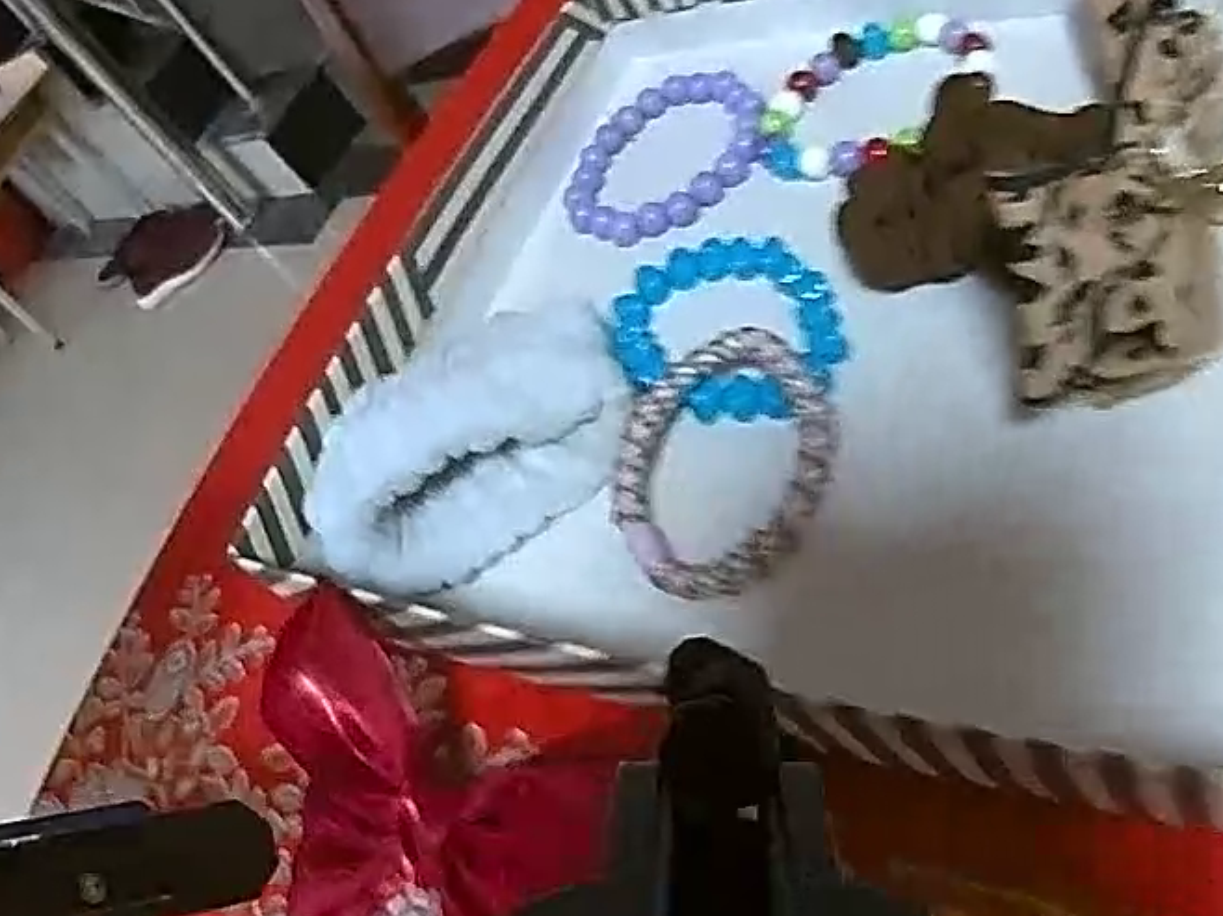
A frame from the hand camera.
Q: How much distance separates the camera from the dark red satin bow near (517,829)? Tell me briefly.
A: Its depth is about 0.205 m.
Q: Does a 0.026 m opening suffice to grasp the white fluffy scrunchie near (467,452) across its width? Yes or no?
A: No.
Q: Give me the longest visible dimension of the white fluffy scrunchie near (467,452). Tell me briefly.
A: Somewhere around 0.080 m.
